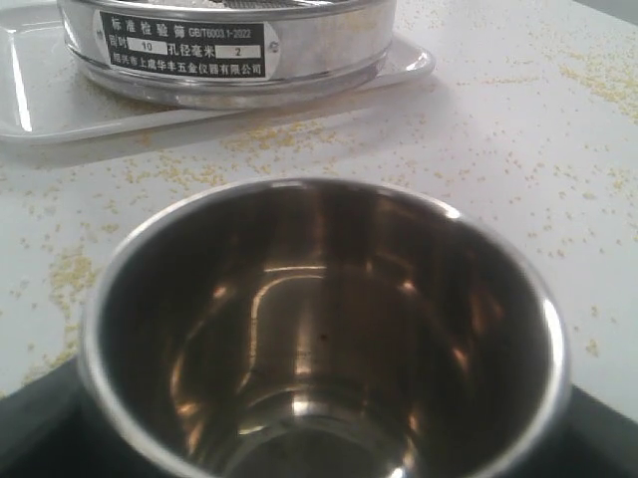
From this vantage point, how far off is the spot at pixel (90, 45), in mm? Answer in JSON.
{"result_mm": 253}
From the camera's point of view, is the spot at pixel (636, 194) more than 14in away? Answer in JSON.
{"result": false}
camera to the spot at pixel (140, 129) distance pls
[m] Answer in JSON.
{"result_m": 0.260}
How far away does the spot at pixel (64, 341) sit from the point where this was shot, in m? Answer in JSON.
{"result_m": 0.160}
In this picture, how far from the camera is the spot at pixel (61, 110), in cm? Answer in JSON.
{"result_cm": 27.2}
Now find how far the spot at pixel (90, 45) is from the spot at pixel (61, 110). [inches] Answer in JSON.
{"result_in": 1.7}
